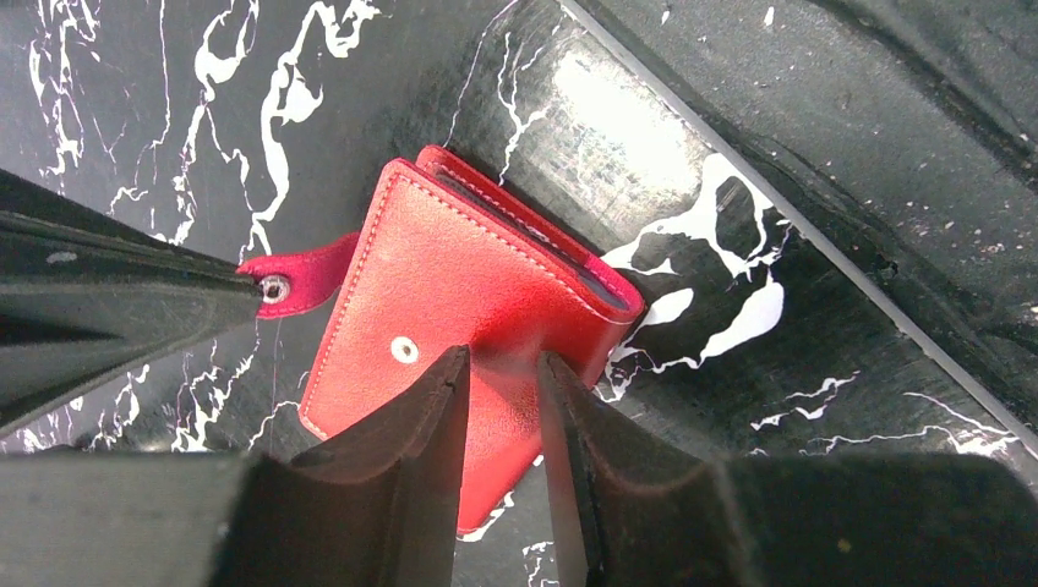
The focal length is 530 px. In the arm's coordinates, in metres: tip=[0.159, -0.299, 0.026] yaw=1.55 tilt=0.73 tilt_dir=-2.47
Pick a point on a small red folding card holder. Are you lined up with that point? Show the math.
Small red folding card holder: at (470, 275)
Spot straight below the gripper: (500, 361)
Gap right in the picture ≈ -0.006 m
Gap up in the picture ≈ 0.026 m
Picture right, in the arm's axes = (cos(yaw), sin(yaw)) = (cos(1.55), sin(1.55)) = (0.021, 1.000)
Picture up, in the arm's axes = (-sin(yaw), cos(yaw)) = (-1.000, 0.021)
Move = gap right × picture right + gap up × picture up = -0.006 × (0.021, 1.000) + 0.026 × (-1.000, 0.021) = (-0.026, -0.005) m
New position = tip + move = (0.159, -0.299) + (-0.026, -0.005) = (0.133, -0.304) m
Length of the move = √((-0.026)² + (-0.005)²) = 0.026 m
Lined up (within 0.02 m)? 0.026 ≥ 0.02, so no
